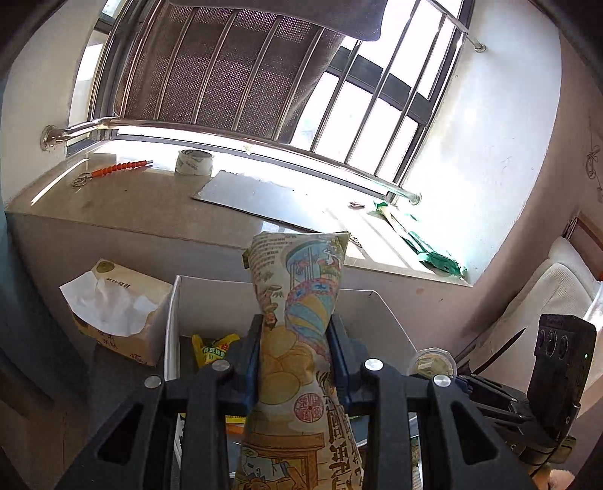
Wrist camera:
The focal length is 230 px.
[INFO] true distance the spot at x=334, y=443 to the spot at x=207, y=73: 77 cm.
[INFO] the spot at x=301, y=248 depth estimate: 13 cm.
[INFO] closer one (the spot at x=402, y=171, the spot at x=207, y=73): The spot at x=207, y=73.
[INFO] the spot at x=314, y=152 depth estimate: 68 cm.
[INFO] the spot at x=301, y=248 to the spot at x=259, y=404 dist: 8 cm.
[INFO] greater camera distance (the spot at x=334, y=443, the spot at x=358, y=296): The spot at x=358, y=296.
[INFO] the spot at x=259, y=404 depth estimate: 7 cm.
